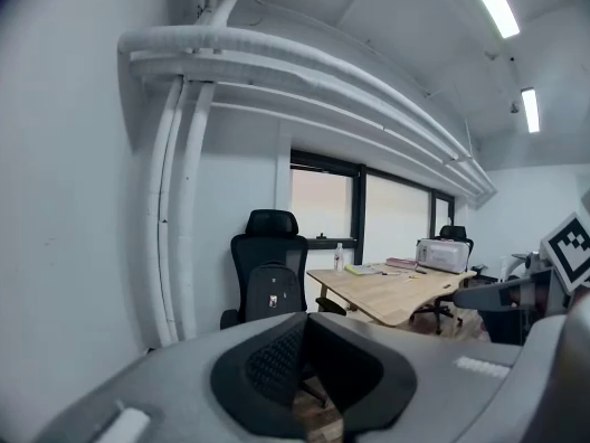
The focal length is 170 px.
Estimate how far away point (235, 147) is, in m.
1.075
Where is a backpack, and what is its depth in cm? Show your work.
Position in the image: (270, 289)
Edges: (246, 294), (300, 288)
Size in the image = √((300 − 246)² + (294 − 288)²) = 54 px
True size ≈ 33.2 cm
Depth = focal length × true size ÷ size in the image = 170 × 33.2 ÷ 54 = 104.5 cm
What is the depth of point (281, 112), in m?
1.178
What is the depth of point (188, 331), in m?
0.812
